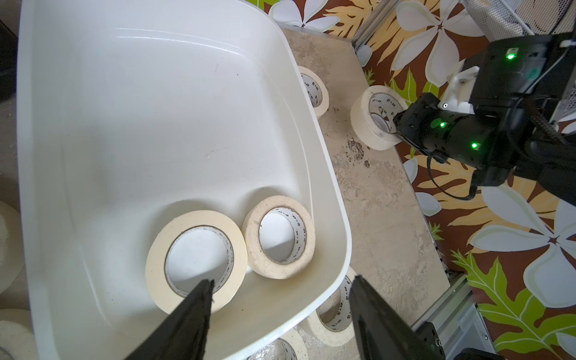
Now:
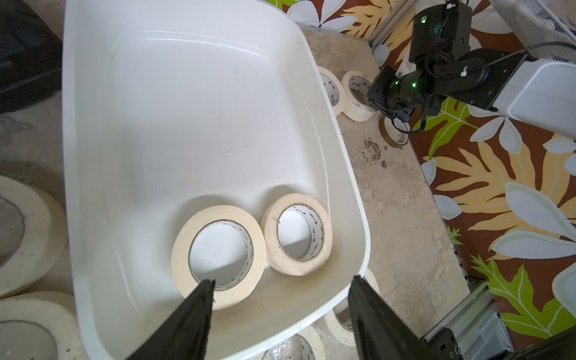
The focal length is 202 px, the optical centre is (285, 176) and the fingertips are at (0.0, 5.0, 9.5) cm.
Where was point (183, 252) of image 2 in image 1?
[159, 261]
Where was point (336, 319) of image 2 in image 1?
[319, 320]
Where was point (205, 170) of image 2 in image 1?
[183, 173]
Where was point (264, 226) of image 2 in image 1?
[245, 230]
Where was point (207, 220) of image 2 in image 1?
[185, 226]
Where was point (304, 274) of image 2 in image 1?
[286, 277]
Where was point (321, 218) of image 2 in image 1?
[303, 219]
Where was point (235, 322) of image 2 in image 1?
[216, 329]
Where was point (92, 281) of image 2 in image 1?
[52, 291]
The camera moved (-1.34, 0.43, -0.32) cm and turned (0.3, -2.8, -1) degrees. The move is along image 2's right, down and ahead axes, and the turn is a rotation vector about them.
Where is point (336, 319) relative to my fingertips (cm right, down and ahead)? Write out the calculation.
In image 1: (319, 320)
Lens distortion: small
With the camera's turn undone = (319, 320) rotated by (-0.3, 2.8, 1) degrees = (327, 324)
Shift in x = 327 - 336 = -9 px, too small to triangulate
Estimated depth ~ 29.6 cm
Right of the camera ~ 7.4 cm
Down from the camera ~ 19.6 cm
From the fingertips = (right, down, depth) - fingertips = (7.4, 19.6, 29.6) - (0.0, 5.0, 9.5) = (7.4, 14.6, 20.1) cm
Would the fingertips close on that exact spot? no
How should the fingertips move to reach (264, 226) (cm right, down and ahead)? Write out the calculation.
In image 1: (245, 230)
Lens distortion: small
With the camera's turn undone = (245, 230) rotated by (-0.3, 2.8, 1) degrees = (254, 230)
Shift in x = 254 - 264 = -10 px
Pixels from centre = 254 - 285 = -31 px
Depth = (focal length * move right - pixels from centre * move ahead) / shift = (202 * (-1.34) - (-31) * (-0.32)) / (-10) = (-270.68 - 9.92) / (-10) = -280.6 / (-10) = 28.1 cm
Right of the camera ~ -2.9 cm
Down from the camera ~ 6.4 cm
From the fingertips = (right, down, depth) - fingertips = (-2.9, 6.4, 28.1) - (0.0, 5.0, 9.5) = (-2.9, 1.4, 18.6) cm
Would the fingertips close on that exact spot? no
